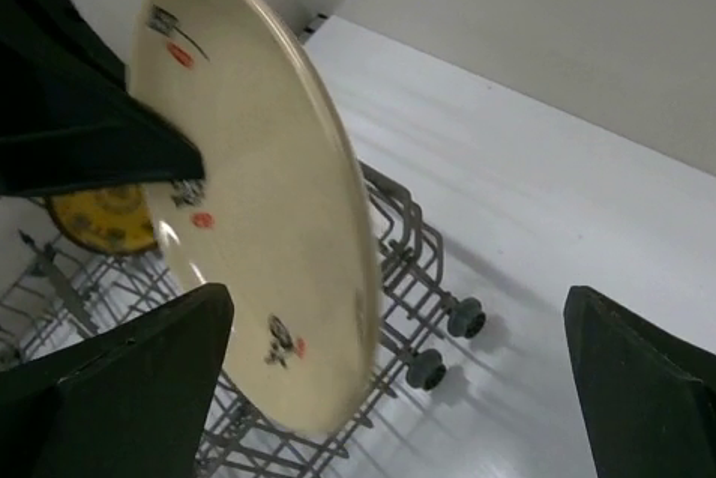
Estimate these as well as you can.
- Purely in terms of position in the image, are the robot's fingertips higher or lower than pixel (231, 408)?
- higher
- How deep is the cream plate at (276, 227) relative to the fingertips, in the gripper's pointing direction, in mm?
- approx. 47mm
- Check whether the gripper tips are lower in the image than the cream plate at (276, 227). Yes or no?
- yes
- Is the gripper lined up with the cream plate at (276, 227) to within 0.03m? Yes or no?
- no
